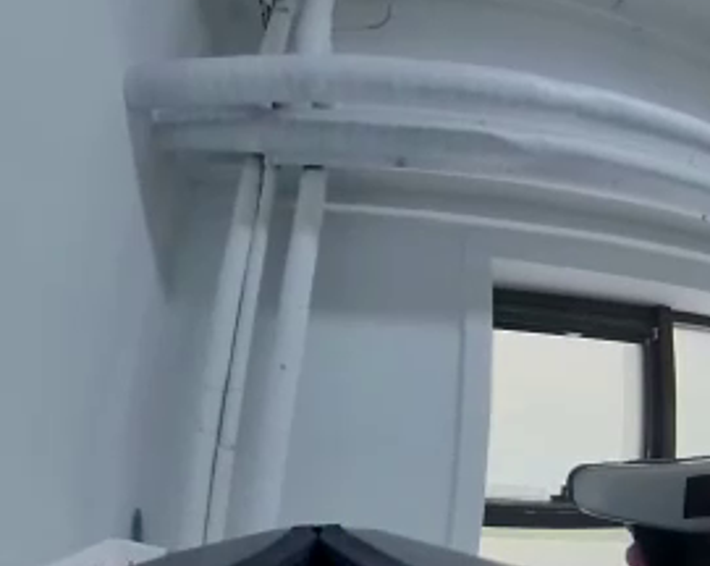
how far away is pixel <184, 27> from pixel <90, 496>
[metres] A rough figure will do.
1.57 metres

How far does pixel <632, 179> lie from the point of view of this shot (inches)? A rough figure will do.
45 inches

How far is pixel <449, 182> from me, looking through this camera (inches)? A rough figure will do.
57 inches

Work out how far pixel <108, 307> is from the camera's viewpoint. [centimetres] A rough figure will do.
97 centimetres

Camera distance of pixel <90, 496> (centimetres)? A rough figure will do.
85 centimetres

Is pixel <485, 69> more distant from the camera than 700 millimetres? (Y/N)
Y

